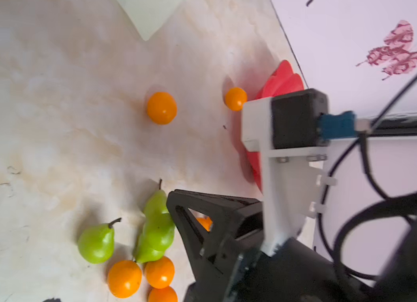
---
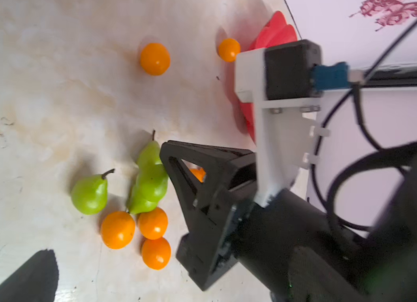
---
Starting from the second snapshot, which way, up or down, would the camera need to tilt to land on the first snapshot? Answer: Up.
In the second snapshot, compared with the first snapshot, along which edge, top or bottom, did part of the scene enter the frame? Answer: Bottom.
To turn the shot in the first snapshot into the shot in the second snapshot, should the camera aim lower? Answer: Yes.
